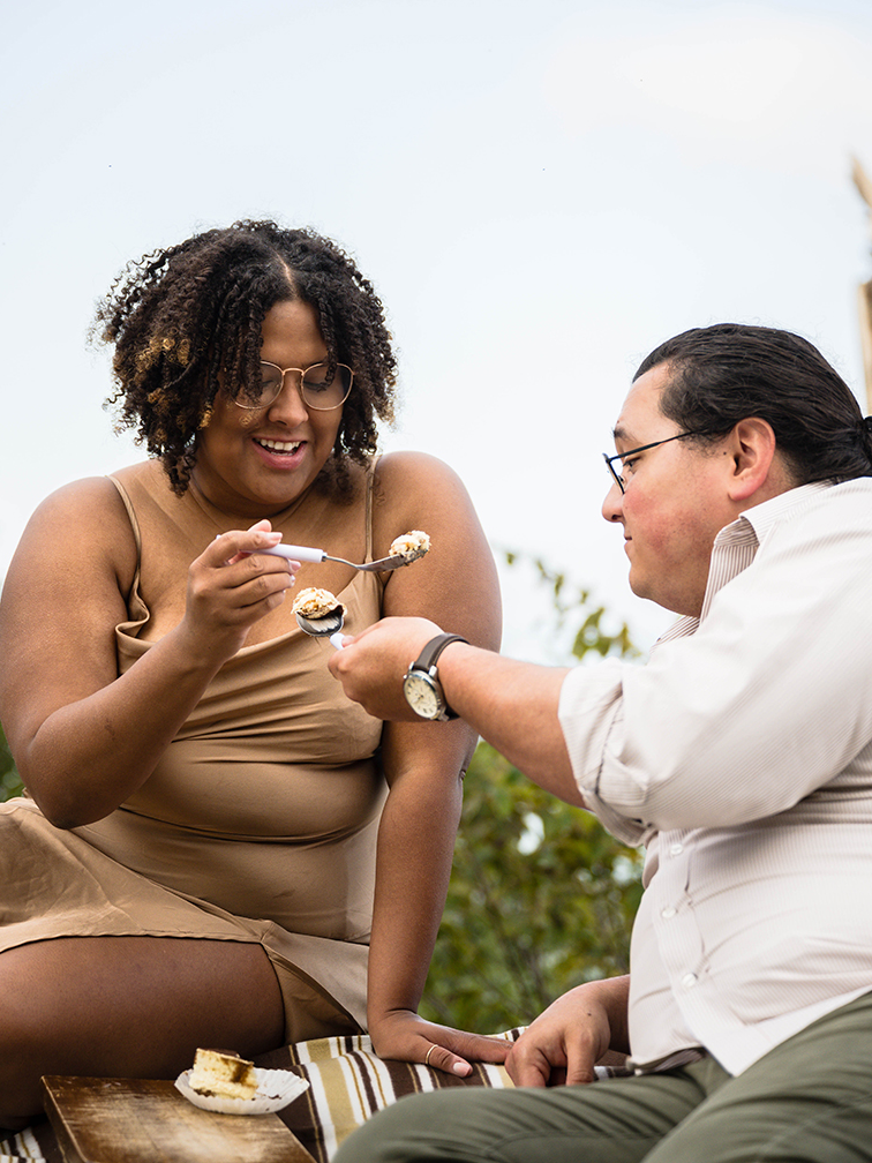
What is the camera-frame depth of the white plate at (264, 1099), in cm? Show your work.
Edge pixels: (175, 1087), (309, 1084)
True span parallel to the image plane ≈ 22.5 cm
Span in pixels = √((309 − 175)² + (1087 − 1084)²) = 134 px
Focal length ≈ 1270 px
Distance from the camera = focal length × true span ÷ span in pixels = 1270 × 22.5 ÷ 134 = 213.2 cm
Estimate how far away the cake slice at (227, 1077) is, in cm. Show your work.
Edge pixels: (189, 1074), (255, 1074)
True span parallel to the image plane ≈ 11.1 cm
Span in pixels = 255 − 189 = 66 px
Distance from the camera = focal length × true span ÷ span in pixels = 1270 × 11.1 ÷ 66 = 213.6 cm
